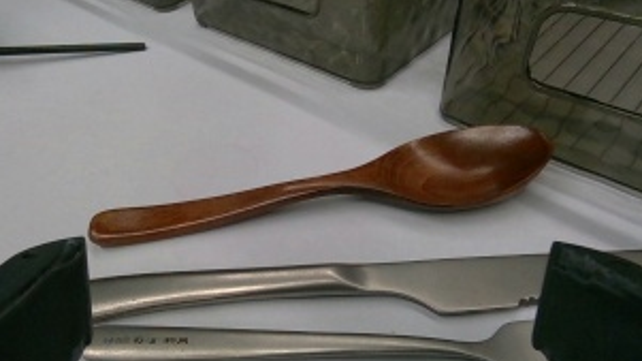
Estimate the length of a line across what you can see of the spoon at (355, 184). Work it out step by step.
Actual size: about 17.9 cm
Edge pixels: (90, 222), (548, 157)
Size in the image = sqrt((548 - 90)^2 + (222 - 157)^2) = 463 px
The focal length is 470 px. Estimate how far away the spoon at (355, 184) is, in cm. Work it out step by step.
Distance from the camera = focal length * actual size / size in the image = 470 * 17.9 / 463 = 18.2 cm
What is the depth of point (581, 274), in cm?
7.4
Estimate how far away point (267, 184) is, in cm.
20.1
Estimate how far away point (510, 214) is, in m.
0.174
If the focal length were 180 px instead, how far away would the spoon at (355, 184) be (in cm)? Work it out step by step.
Distance from the camera = focal length * actual size / size in the image = 180 * 17.9 / 463 = 7.0 cm
